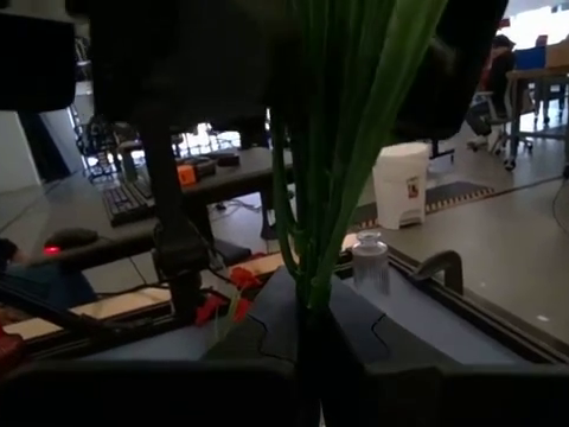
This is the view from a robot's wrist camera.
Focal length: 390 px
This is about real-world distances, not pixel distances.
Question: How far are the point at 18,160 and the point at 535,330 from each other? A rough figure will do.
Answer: 558cm

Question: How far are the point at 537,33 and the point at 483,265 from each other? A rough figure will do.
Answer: 283cm

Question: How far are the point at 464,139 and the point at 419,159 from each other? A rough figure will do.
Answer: 263cm

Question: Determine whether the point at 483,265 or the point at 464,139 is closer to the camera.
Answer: The point at 483,265

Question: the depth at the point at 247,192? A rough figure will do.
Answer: 104cm

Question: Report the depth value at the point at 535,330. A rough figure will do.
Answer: 186cm

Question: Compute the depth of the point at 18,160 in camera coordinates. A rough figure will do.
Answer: 475cm

